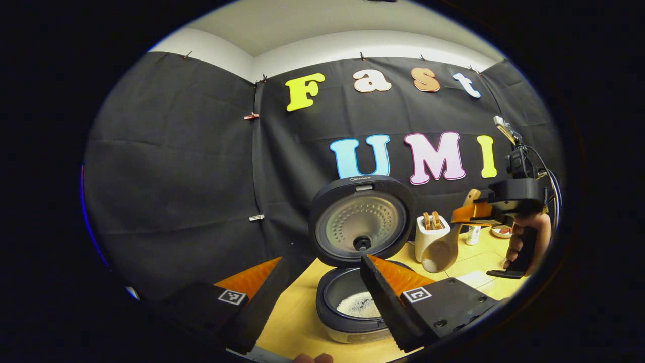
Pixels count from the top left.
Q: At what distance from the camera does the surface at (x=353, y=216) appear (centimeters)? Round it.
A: roughly 33 centimeters
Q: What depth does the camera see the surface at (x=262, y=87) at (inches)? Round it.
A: roughly 38 inches
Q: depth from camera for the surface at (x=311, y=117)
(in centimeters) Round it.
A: roughly 89 centimeters
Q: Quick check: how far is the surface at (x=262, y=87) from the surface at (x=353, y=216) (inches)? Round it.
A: roughly 48 inches
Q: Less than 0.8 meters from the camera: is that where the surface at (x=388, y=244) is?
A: yep
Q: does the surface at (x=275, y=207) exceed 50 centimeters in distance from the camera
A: yep
